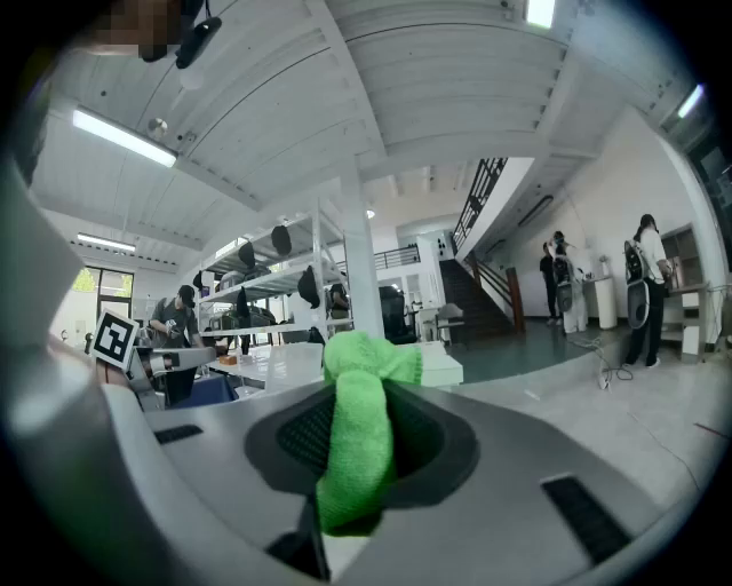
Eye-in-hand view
Prompt: What depth does the camera see the spot at pixel (453, 308) at?
Response: Approximately 2.89 m.

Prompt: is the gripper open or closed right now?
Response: it's closed on something soft and green.

Prompt: please estimate depth for the spot located at (360, 429)
Response: Roughly 0.07 m from the viewpoint.

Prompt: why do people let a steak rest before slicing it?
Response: resting helps the meat hold onto its juices when it's cut.

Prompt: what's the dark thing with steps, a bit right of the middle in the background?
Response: a staircase

Prompt: What's the z-distance of the spot at pixel (478, 189) from the camera?
Response: Maybe 3.53 m.

Prompt: Tell me the distance from the viewpoint to the spot at pixel (383, 205).
Response: 6.49 m or so.

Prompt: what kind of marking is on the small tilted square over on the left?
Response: a black and white tag pattern

